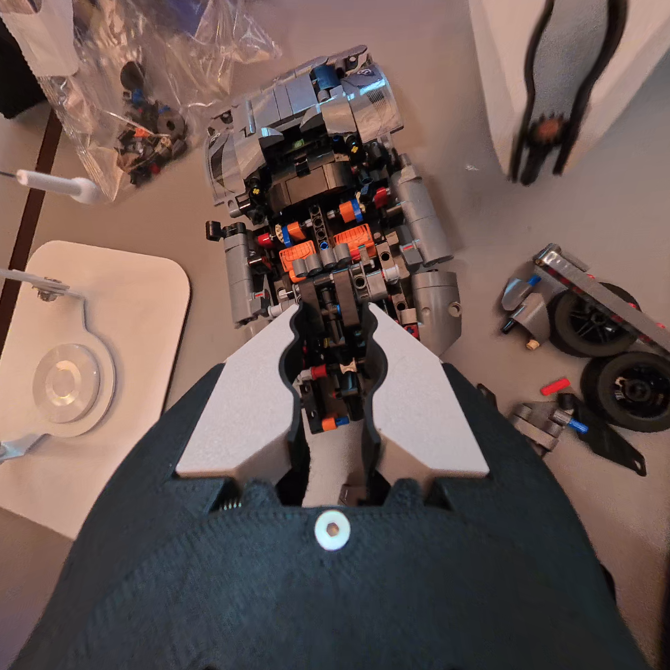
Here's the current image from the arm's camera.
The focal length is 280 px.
What depth does the camera see the half-built lego car @ (319, 188) at? No need to be exact. Approx. 16 cm
Quick check: how far is pixel (593, 79) from the half-built lego car @ (319, 188)? No need to be exact. Approx. 12 cm
Along the viewing direction, how far away is pixel (46, 85)? No need to be exact. Approx. 22 cm
depth of pixel (379, 613)
No need to be exact. Approx. 4 cm
